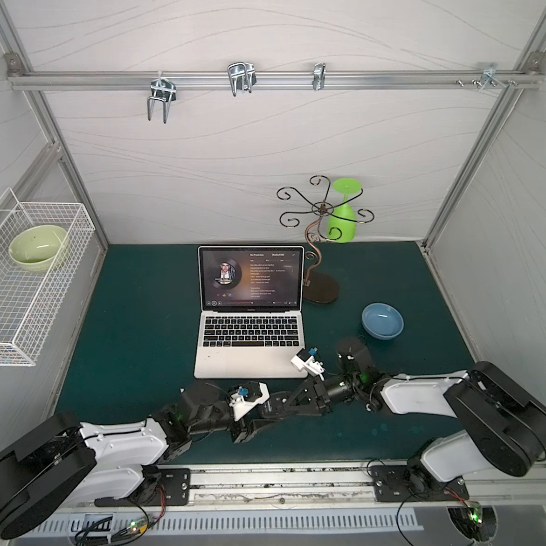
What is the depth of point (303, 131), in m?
0.945
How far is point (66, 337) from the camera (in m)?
1.037
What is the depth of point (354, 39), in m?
0.780
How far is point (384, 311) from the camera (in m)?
1.009
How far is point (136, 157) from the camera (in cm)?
101.4
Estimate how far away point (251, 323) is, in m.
1.020
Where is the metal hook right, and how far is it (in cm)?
(490, 68), 78.0 cm
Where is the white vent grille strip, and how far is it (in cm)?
(131, 522), 70.2 cm
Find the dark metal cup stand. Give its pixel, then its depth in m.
(320, 288), 1.073 m
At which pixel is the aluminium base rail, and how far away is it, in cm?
(259, 486), 76.4 cm
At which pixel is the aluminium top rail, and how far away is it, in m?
(17, 79), 0.780 m
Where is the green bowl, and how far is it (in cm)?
(33, 248), 74.6 cm
